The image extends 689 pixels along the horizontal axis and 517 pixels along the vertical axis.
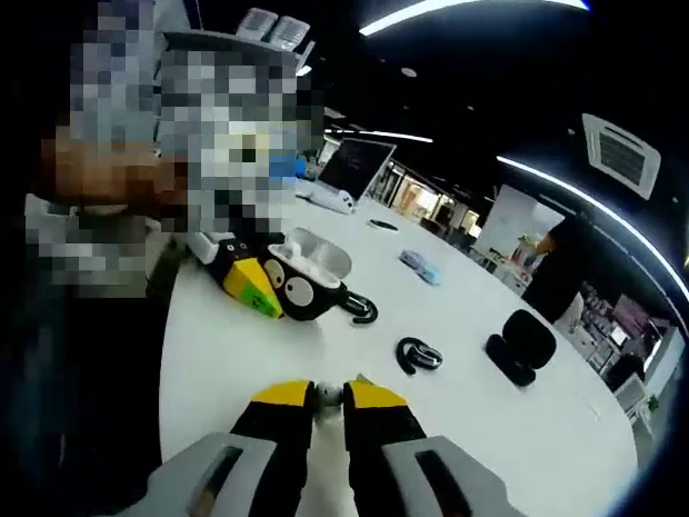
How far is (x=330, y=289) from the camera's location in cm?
15.6

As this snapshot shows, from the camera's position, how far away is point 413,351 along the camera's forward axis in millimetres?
176

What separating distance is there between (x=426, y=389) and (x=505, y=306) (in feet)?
1.718

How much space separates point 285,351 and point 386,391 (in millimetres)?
73

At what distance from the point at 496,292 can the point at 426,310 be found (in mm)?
508

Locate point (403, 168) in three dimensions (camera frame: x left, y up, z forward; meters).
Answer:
(-1.404, 2.117, 5.112)

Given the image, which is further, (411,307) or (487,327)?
(487,327)

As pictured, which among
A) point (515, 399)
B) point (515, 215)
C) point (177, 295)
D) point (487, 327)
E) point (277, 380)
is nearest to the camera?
point (277, 380)

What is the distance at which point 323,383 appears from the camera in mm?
112

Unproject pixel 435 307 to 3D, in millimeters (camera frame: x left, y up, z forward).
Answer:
(-128, -67, 308)

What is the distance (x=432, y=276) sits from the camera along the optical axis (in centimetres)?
38.8

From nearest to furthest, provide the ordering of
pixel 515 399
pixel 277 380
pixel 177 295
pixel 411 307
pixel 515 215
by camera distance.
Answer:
pixel 277 380
pixel 177 295
pixel 515 399
pixel 411 307
pixel 515 215

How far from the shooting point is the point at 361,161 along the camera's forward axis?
77.5 centimetres

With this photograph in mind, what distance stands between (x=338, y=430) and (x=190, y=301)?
126mm

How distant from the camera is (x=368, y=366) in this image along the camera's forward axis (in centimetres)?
15.5

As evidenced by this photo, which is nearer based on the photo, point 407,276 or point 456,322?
point 456,322

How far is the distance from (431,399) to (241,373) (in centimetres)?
13.3

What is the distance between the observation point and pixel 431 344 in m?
0.215

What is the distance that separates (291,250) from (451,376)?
0.176m

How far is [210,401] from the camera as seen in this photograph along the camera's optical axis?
0.084 m

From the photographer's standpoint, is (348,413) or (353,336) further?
(353,336)

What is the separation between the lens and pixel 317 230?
407mm

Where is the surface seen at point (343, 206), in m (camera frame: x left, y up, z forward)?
(0.001, 0.145, 0.642)
